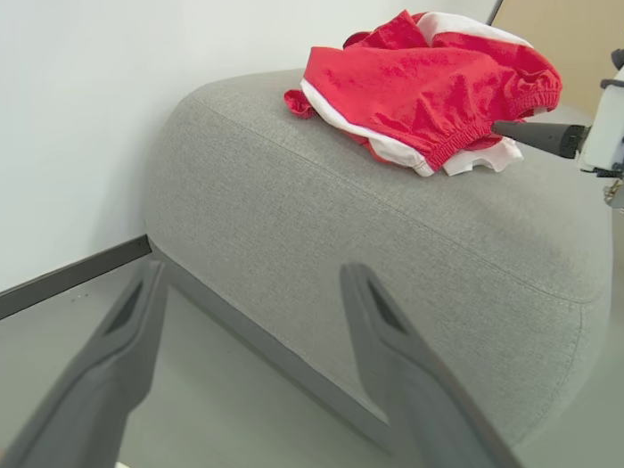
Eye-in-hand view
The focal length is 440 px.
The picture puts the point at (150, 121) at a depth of 58.6 centimeters.
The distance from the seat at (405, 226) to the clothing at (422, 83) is 14.4 centimeters.
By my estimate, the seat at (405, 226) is 42.7 centimeters from the camera.
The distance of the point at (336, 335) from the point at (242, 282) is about 13.1 centimeters.
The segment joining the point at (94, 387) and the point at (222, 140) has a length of 45.5 centimeters.
